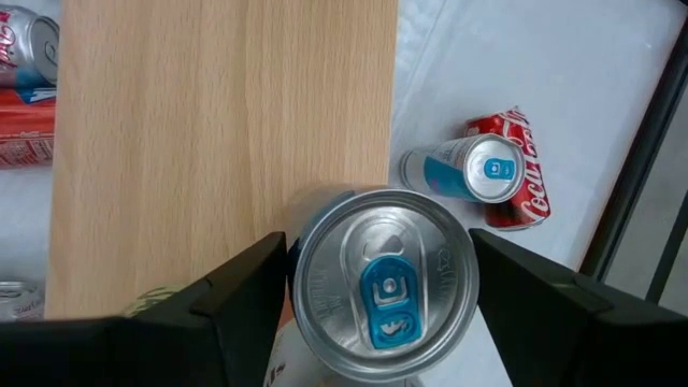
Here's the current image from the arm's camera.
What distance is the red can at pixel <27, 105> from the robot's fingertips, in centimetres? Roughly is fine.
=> 30
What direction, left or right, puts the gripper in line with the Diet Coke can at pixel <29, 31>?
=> left
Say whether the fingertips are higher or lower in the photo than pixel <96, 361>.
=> higher
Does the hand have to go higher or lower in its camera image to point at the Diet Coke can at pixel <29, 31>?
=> up
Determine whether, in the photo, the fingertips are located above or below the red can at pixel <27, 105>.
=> below
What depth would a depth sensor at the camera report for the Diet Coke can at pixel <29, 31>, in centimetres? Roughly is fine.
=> 27
